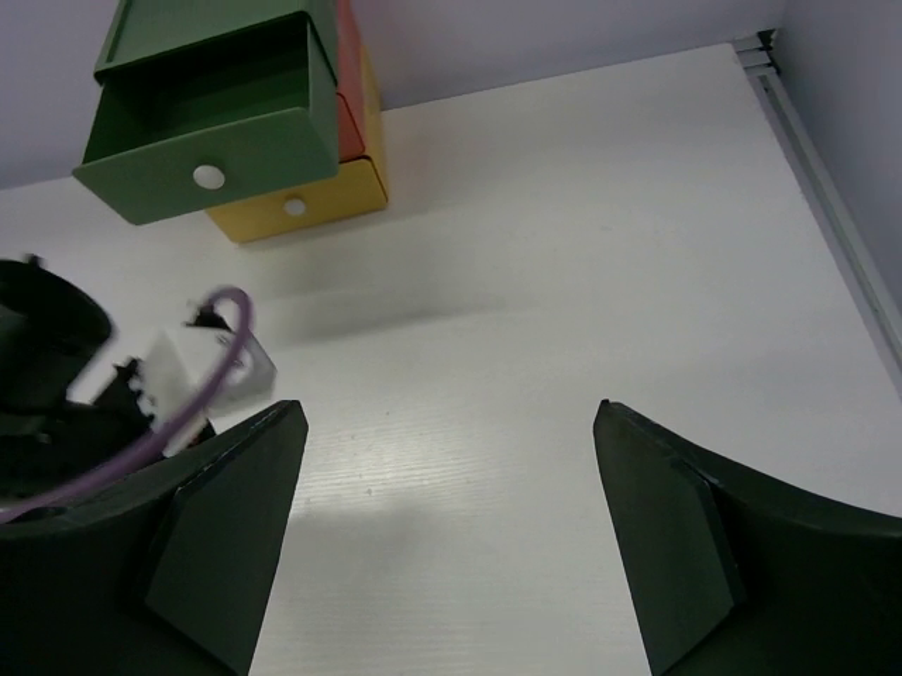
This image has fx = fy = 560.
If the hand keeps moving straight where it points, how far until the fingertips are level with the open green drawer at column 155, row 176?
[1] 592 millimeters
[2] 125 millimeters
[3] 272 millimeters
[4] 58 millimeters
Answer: 3
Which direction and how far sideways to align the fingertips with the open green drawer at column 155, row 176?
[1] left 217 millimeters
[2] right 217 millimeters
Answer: 1
